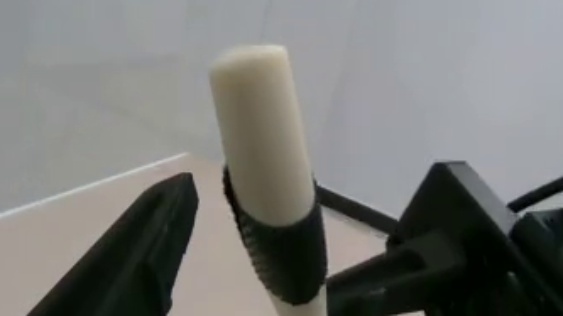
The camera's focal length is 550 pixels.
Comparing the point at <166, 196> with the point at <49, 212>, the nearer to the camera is the point at <166, 196>.
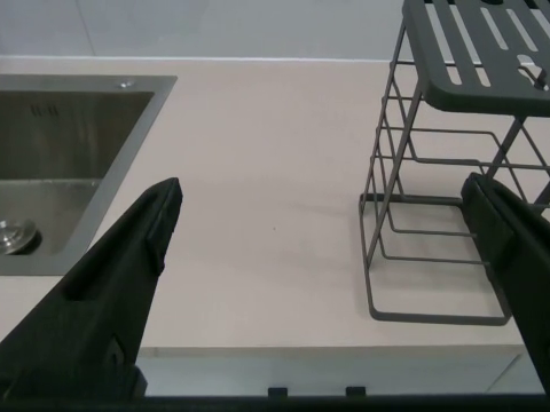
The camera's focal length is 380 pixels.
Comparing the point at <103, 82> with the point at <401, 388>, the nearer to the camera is the point at <401, 388>.
